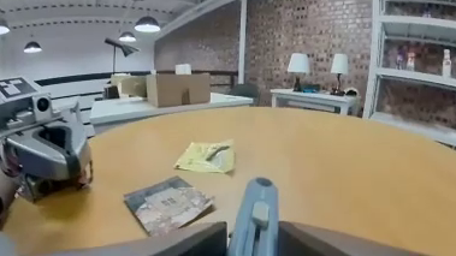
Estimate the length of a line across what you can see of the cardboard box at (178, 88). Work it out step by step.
Actual size ≈ 12.3 cm
Edge pixels: (178, 75), (178, 105)
Apparent size = 105 - 75 = 30 px
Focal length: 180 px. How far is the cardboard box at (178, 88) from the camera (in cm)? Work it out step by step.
Depth = focal length × actual size / apparent size = 180 × 12.3 / 30 = 73.8 cm
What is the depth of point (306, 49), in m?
2.201
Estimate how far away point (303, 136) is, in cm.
44.6
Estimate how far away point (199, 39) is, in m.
3.728
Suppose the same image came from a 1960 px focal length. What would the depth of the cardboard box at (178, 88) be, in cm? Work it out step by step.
Depth = focal length × actual size / apparent size = 1960 × 12.3 / 30 = 803.6 cm
